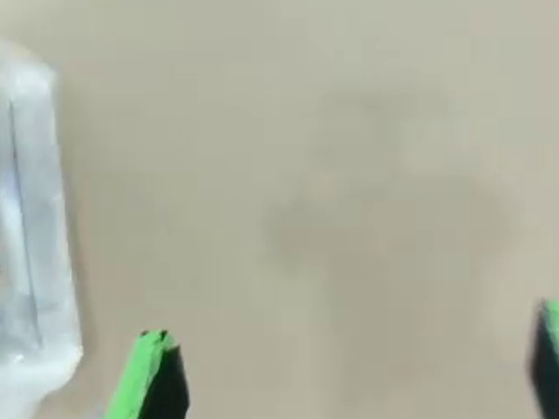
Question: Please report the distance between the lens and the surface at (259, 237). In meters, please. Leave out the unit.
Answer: 0.479

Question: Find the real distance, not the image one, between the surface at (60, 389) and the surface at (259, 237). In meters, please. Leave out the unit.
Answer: 0.220

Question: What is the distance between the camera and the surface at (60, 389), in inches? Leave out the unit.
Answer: 19.7

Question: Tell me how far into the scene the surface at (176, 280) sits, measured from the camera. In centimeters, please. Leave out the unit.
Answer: 48.9

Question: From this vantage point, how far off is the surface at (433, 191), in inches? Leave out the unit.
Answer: 18.0

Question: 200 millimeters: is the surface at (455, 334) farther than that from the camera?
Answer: Yes.

